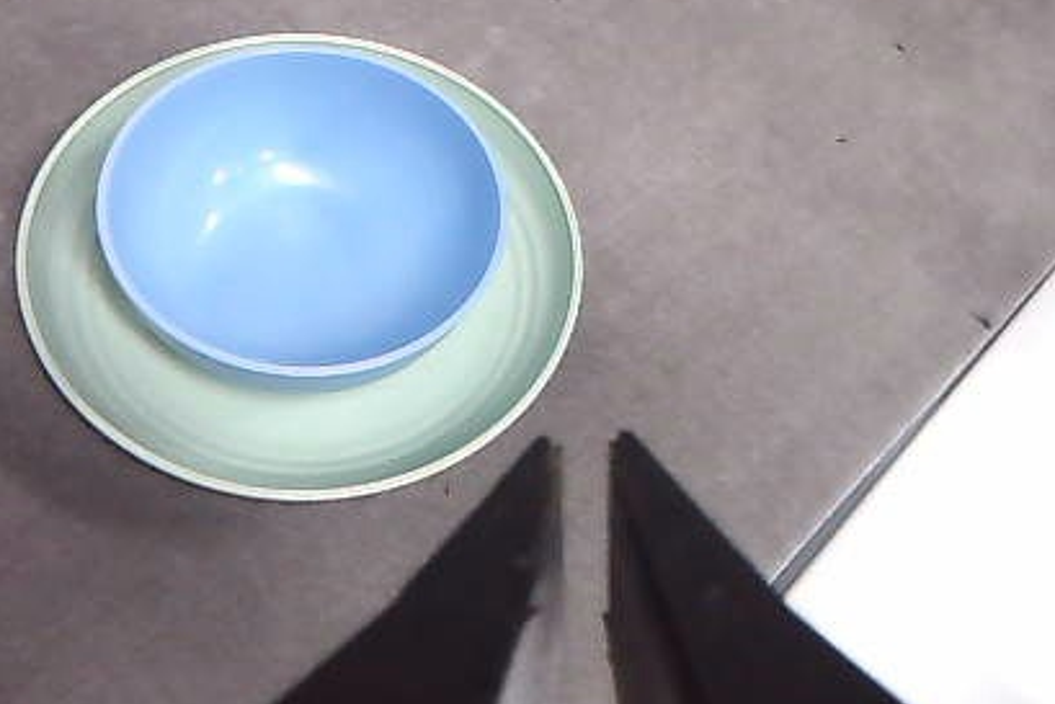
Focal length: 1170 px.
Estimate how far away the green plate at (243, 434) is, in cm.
41.8
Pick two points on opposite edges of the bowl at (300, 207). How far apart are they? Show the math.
True size ~ 14.3 cm
Opposite edges: (96, 212), (501, 212)
Size in the image = 501 - 96 = 405 px
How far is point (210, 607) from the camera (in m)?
0.374
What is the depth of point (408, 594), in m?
0.089
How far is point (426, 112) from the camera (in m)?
0.462
